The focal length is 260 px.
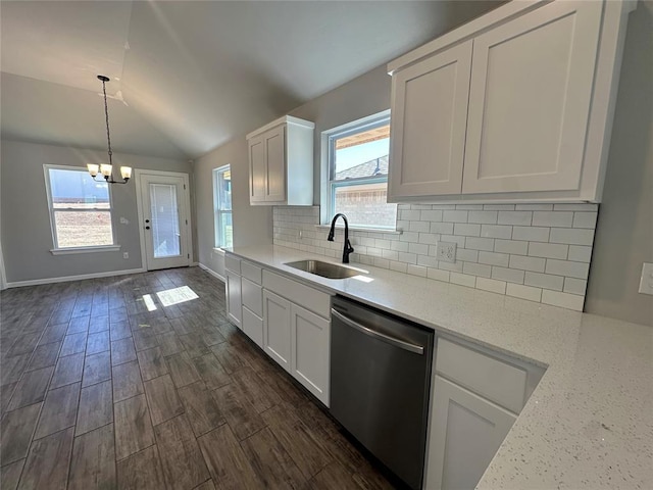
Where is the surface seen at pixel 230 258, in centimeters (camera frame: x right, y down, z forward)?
(-104, 15, 284)

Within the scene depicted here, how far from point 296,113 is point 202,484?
121 inches

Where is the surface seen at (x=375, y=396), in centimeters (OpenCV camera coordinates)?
(25, 78, 135)

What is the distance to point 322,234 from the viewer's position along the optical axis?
8.62 ft

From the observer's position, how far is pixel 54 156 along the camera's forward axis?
4.51m

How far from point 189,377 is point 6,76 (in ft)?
15.1

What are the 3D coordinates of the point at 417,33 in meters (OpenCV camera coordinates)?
(0.58, -1.35, 1.67)

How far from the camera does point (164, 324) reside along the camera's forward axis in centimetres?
312

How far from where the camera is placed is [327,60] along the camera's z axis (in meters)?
2.12

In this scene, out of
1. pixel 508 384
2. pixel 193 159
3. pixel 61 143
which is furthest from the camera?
pixel 193 159

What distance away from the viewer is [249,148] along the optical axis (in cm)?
312

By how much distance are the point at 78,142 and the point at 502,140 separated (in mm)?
6306

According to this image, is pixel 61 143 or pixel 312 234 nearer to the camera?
pixel 312 234

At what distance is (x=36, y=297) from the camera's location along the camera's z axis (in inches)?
154

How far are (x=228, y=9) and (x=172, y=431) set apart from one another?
115 inches

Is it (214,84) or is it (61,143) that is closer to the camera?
(214,84)

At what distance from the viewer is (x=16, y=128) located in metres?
4.00

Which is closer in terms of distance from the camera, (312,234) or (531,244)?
(531,244)

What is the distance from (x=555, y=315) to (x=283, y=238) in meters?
2.61

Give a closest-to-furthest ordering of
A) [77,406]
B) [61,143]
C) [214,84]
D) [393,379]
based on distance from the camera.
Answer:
1. [393,379]
2. [77,406]
3. [214,84]
4. [61,143]

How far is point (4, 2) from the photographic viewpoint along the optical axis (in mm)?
2213

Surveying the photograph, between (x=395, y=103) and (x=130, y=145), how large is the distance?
18.0ft

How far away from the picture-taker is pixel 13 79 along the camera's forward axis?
3.45 m
